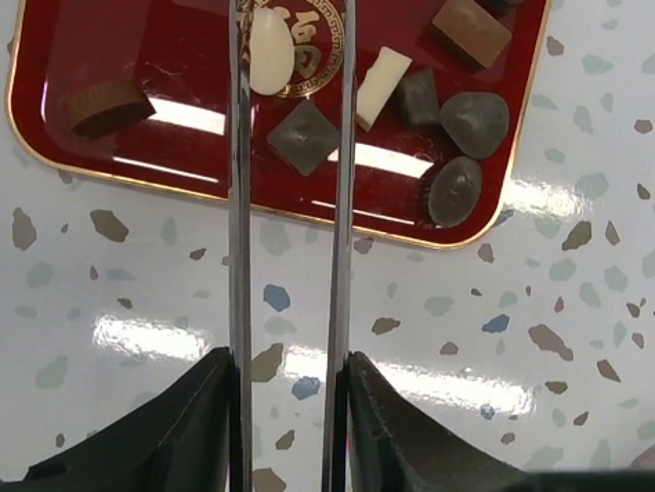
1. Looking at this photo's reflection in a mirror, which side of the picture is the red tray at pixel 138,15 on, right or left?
Right
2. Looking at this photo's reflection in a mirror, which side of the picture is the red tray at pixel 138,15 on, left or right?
Right
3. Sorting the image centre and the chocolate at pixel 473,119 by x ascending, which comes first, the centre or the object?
The centre
